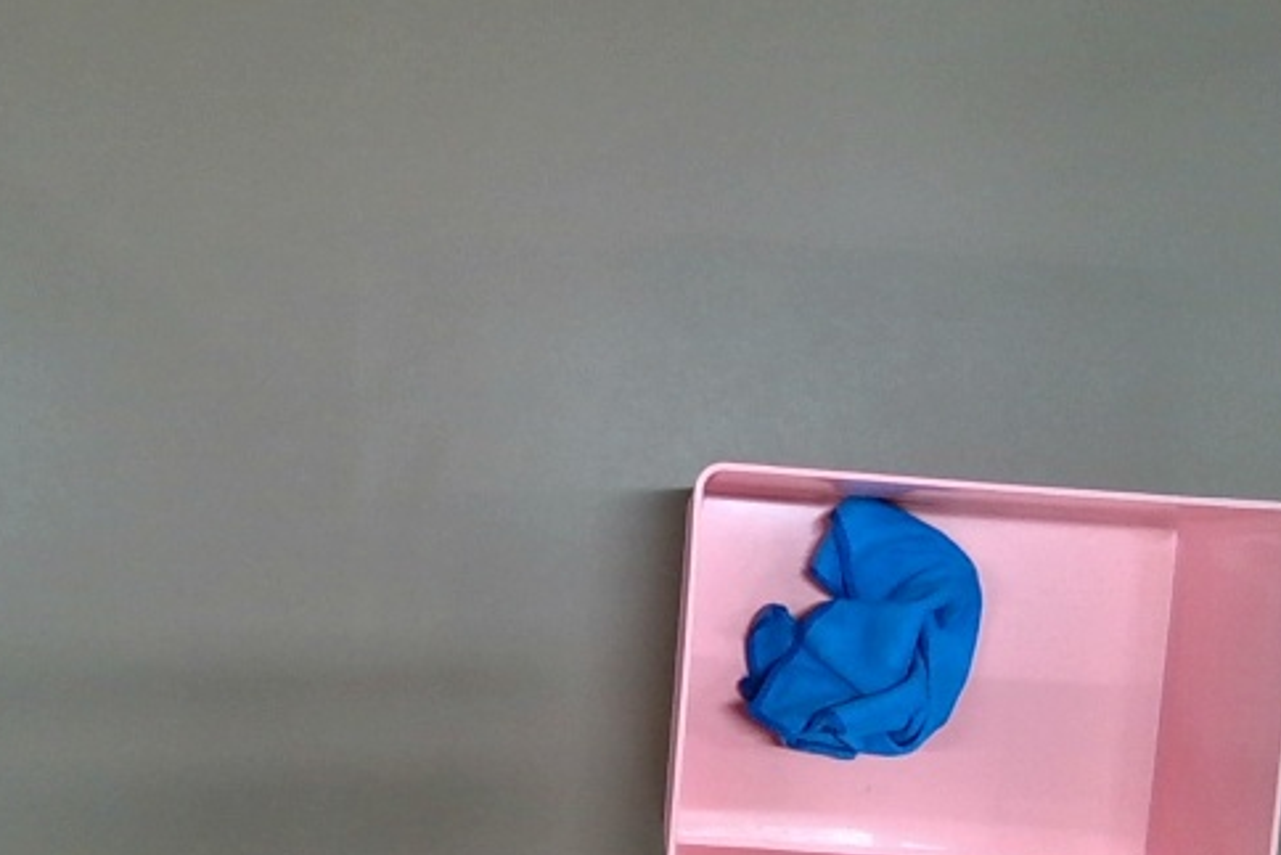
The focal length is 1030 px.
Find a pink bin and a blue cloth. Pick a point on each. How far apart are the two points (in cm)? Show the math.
Pink bin: pixel (1234, 734), depth ≈ 57.3 cm
Blue cloth: pixel (866, 628), depth ≈ 59.2 cm
Difference across the image ≈ 21.2 cm
Depth difference = 59.2 - 57.3 = 1.9 cm
Total distance = sqrt(difference across the image^2 + depth difference^2) = sqrt(21.2^2 + 1.9^2) = 21.3 cm
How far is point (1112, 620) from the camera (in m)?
0.63
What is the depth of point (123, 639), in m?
0.63
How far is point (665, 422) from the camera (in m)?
0.62
